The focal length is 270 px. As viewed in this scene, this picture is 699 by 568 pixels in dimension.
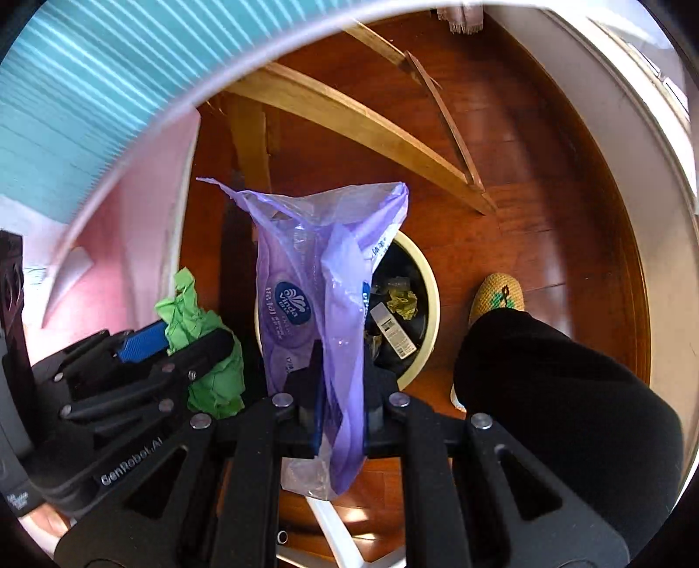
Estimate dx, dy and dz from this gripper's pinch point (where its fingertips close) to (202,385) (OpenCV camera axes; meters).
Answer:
(-0.084, 0.030, 0.004)

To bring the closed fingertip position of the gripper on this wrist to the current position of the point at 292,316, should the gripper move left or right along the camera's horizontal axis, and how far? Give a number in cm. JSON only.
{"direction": "left", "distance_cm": 2.6}

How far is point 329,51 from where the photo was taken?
0.778 m

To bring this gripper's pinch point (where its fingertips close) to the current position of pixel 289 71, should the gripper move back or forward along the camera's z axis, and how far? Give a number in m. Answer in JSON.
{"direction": "forward", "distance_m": 0.051}

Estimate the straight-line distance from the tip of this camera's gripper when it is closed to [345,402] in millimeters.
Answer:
49

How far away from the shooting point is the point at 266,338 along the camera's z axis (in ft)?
0.467

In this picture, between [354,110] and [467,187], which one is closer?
[354,110]

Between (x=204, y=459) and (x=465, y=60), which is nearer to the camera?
(x=204, y=459)

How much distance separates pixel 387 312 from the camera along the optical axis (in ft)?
1.613

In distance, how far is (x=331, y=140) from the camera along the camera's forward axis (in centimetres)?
66.9

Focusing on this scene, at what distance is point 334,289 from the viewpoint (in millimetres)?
87

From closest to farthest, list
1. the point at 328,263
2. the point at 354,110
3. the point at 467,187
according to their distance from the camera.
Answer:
1. the point at 328,263
2. the point at 354,110
3. the point at 467,187

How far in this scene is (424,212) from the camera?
0.544m

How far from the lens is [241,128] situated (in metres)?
0.245

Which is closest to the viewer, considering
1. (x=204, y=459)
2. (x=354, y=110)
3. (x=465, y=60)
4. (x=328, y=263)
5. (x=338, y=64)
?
(x=204, y=459)

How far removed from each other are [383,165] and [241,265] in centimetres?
40.9

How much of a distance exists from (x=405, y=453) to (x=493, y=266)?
509 millimetres

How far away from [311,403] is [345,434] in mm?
18

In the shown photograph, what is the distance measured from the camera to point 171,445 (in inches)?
2.04

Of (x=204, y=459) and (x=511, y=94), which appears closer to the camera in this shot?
(x=204, y=459)

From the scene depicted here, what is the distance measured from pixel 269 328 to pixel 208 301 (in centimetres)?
39.6

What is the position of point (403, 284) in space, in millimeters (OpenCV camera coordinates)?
(115, 21, 490)

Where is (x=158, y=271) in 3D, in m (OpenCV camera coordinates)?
(-0.295, -0.004, 0.358)

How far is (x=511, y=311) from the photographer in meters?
0.341

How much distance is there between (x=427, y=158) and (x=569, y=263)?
403 millimetres

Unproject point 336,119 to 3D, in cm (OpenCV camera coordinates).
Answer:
(-0.6, -15.4, 23.5)
